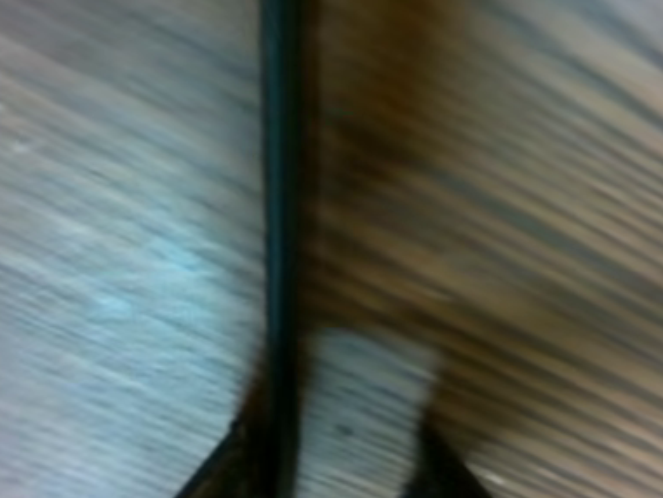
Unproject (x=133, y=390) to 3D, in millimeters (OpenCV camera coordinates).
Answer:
(-32, 23, 92)

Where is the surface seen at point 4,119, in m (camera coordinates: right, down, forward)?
(-0.041, -0.016, 0.072)

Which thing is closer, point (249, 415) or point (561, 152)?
point (561, 152)

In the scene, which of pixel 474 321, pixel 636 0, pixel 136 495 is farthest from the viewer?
pixel 136 495

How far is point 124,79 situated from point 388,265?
0.042 m

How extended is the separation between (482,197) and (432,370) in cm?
2.9

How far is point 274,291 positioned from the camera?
82 mm

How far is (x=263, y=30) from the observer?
6.5cm

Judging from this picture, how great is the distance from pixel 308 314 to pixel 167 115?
0.034 meters

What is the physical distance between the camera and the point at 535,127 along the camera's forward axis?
69 mm

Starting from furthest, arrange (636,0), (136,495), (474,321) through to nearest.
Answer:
(136,495) → (474,321) → (636,0)

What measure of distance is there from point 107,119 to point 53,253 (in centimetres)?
2.2

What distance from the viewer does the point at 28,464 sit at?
0.102 metres

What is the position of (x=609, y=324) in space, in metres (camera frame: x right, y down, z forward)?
(0.041, 0.011, 0.082)

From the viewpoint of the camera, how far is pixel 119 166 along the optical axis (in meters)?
0.074

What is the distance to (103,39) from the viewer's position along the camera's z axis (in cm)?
6.7

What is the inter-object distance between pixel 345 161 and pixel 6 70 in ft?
0.141

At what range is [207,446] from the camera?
0.097 metres

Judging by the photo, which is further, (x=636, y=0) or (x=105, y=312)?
(x=105, y=312)

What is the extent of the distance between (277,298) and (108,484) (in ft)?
0.173

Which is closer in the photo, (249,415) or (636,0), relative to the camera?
(636,0)

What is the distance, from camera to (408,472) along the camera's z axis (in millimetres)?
98

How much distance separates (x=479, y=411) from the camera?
0.298 feet
